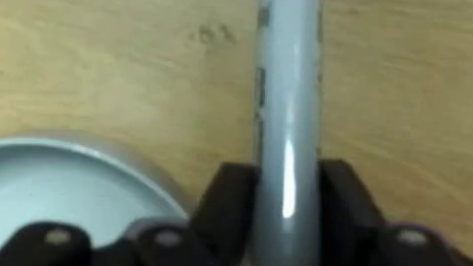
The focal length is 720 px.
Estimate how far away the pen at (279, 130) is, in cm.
15.6
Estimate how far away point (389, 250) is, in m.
0.124
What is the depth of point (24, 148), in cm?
35.3
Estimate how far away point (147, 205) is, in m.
0.385
